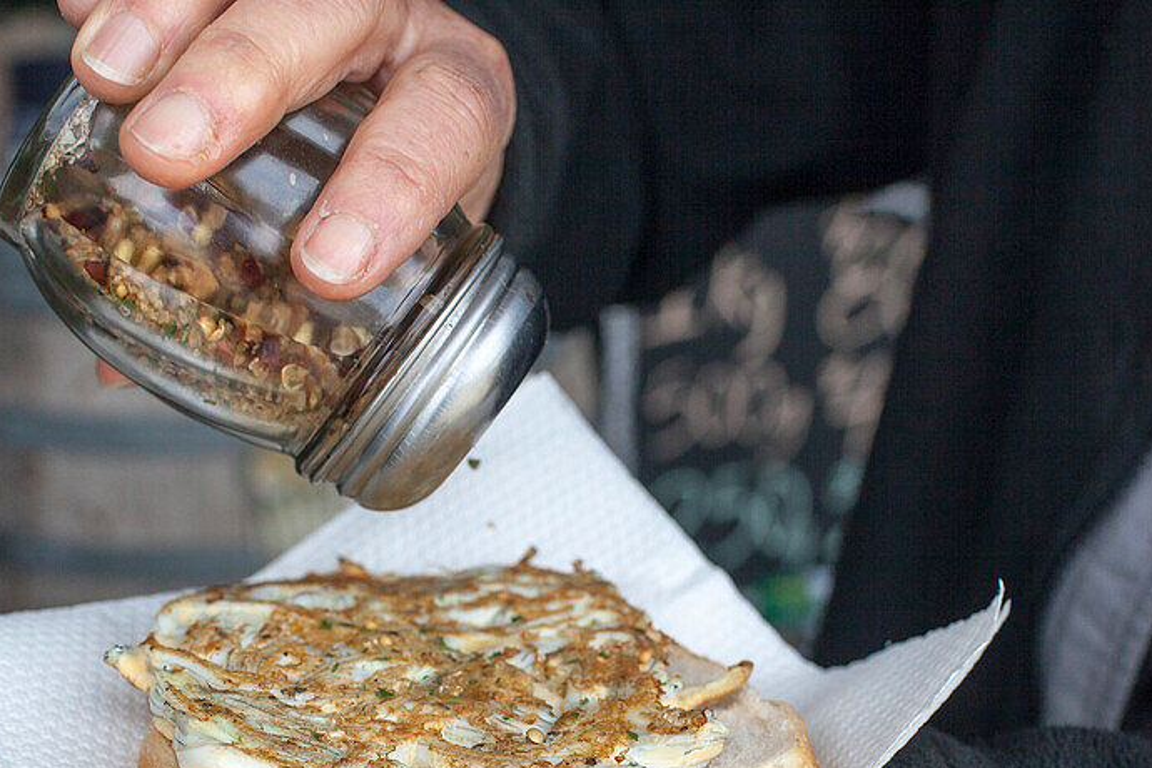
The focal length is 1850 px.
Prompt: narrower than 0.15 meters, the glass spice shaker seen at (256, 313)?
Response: Yes

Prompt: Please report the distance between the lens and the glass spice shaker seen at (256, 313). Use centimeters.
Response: About 33.1 centimeters

